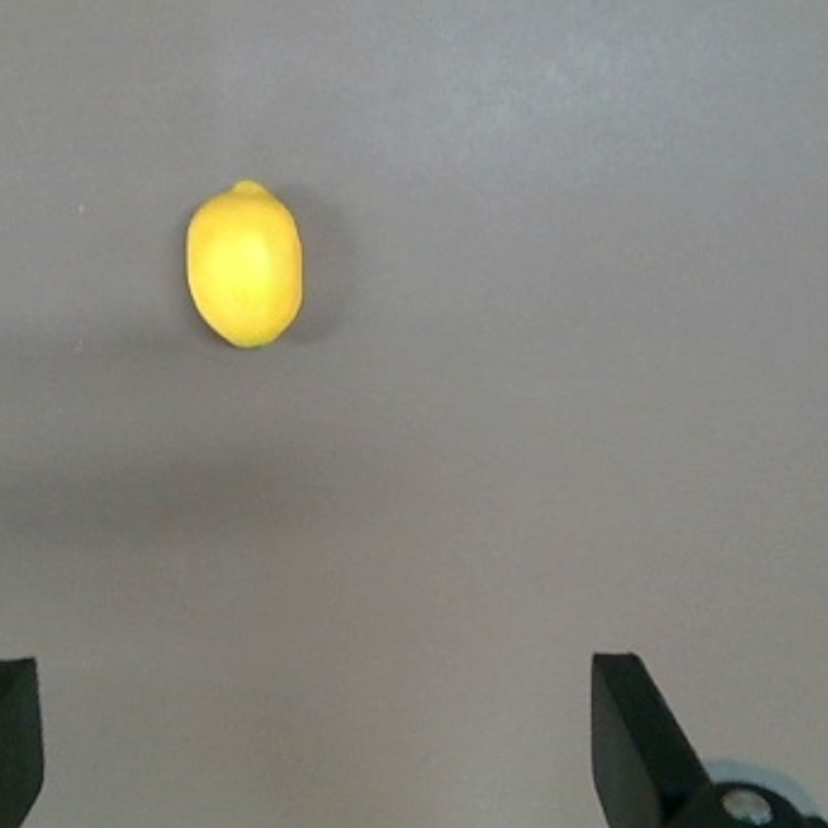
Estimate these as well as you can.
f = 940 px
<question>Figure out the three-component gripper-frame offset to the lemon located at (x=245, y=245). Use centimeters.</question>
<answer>It needs 5.6 cm to the left, 6.7 cm up and 34.2 cm forward.</answer>
